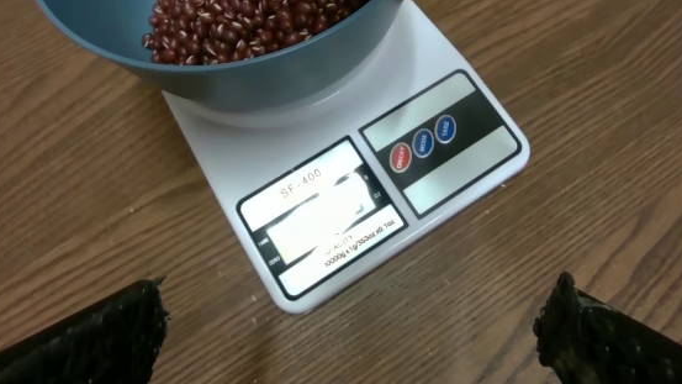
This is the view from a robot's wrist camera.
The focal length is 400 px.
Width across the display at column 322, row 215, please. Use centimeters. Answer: 6.7 cm
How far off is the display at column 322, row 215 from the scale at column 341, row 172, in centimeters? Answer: 2.4 cm
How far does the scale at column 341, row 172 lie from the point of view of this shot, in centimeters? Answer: 20.4 cm
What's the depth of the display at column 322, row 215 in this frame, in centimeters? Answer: 19.8 cm
